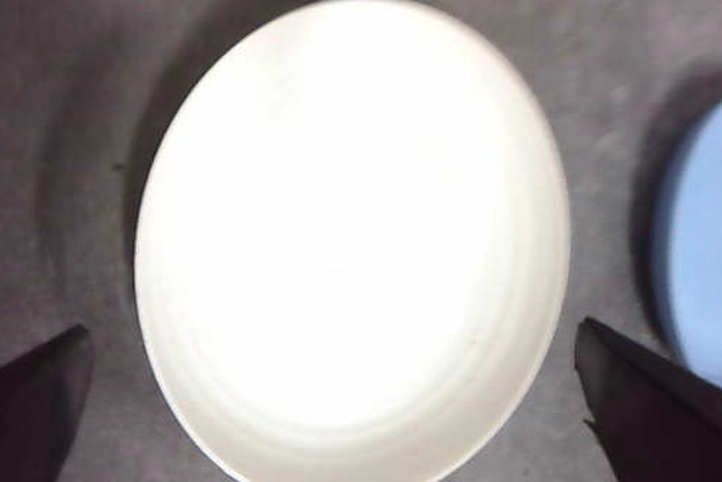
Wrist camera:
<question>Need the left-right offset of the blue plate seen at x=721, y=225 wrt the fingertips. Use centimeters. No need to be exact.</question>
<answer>Should be 23 cm right.</answer>
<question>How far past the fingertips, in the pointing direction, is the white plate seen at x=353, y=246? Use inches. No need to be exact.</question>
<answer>It's 6 in.</answer>
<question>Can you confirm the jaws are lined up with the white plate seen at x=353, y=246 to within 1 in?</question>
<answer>No</answer>
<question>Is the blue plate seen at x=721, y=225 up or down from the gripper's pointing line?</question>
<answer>You'd move down.</answer>
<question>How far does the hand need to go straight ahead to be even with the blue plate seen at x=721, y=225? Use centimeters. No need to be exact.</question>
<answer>26 cm forward.</answer>
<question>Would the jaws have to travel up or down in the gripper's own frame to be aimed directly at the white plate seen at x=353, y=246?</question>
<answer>Go down.</answer>
